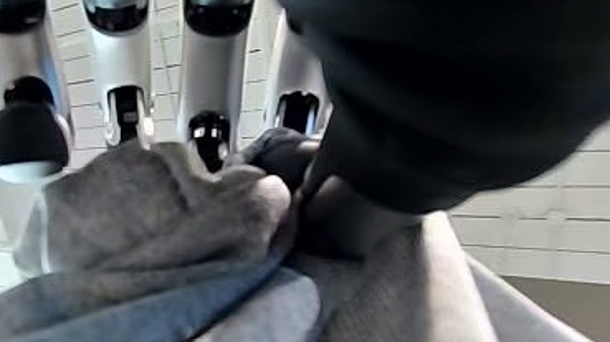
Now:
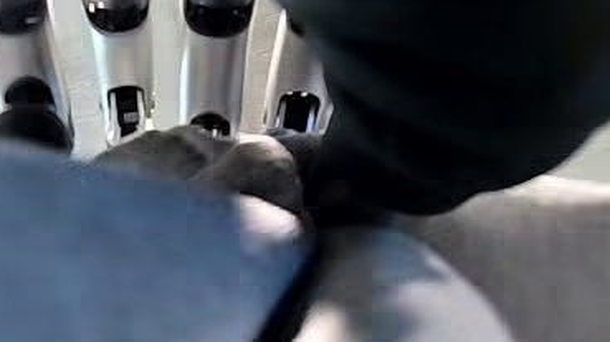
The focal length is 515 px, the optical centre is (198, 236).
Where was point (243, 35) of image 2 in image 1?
on the gripper
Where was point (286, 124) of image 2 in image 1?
on the gripper
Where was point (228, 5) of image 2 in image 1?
on the gripper
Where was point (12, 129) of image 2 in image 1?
on the gripper
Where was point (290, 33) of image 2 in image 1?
on the gripper
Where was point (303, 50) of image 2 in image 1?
on the gripper
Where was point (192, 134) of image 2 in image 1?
on the gripper
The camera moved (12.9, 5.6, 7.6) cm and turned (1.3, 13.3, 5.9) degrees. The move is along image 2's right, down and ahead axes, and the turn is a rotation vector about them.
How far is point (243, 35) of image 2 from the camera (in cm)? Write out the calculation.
Match in image 1: it moves with the camera, so can't triangulate
Depth by eye: about 13.2 cm
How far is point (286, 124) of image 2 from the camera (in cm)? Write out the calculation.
Match in image 1: it moves with the camera, so can't triangulate
Depth by eye: about 14.5 cm
